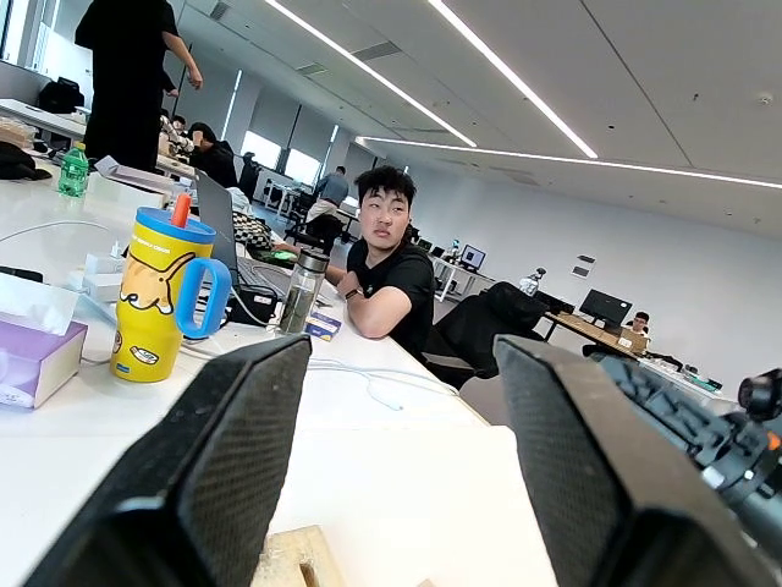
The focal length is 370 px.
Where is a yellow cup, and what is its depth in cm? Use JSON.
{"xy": [166, 263], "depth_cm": 42.6}
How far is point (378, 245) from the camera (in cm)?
114.1
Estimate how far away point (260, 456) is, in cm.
7.3
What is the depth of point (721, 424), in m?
0.205
